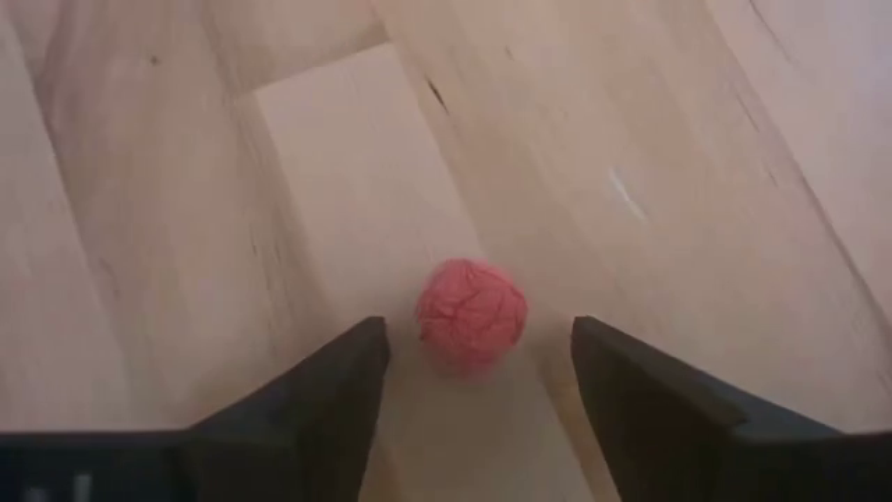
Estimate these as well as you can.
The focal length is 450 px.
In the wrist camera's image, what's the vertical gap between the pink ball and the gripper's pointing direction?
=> You need 11 millimeters up.
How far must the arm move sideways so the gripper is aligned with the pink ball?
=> Roughly 4 millimeters left.
